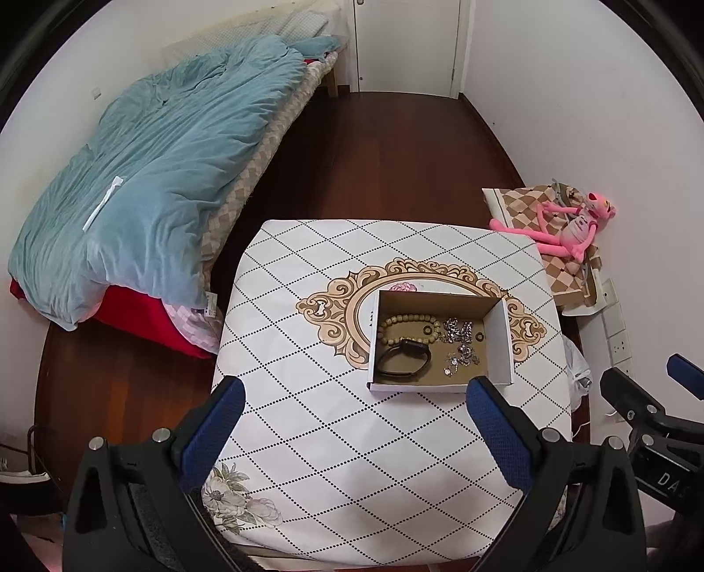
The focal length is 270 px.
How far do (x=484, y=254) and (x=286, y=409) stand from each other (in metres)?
0.416

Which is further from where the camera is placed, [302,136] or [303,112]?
[303,112]

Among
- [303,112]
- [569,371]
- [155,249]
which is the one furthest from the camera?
[303,112]

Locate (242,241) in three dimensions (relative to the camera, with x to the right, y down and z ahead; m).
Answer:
(-0.477, -0.246, 1.067)

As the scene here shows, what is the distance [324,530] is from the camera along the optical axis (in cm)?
25.8

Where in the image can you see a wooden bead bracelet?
[403, 320]

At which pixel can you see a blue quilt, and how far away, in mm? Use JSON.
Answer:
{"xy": [145, 185], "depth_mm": 356}

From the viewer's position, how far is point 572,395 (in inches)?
22.08

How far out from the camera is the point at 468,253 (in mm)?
446

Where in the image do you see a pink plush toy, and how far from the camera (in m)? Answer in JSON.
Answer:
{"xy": [572, 224], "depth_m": 0.634}

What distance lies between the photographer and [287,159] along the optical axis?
1326mm

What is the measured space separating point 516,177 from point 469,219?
450 mm

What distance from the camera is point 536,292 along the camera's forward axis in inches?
15.89

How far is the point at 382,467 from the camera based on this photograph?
0.985 feet

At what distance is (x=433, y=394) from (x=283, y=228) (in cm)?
39.0

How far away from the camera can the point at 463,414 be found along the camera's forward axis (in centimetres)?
32.6

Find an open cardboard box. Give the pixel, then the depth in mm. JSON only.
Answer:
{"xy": [499, 336], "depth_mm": 324}

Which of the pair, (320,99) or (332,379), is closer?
(332,379)

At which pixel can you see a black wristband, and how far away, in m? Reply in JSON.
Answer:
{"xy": [403, 360], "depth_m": 0.366}

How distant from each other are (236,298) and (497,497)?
516 mm

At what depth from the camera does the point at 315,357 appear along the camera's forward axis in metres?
0.376

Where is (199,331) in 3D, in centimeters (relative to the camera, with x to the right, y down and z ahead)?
(-32.4, 6.9, 49.6)

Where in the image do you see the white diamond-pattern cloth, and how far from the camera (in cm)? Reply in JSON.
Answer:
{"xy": [352, 448], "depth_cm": 31.5}
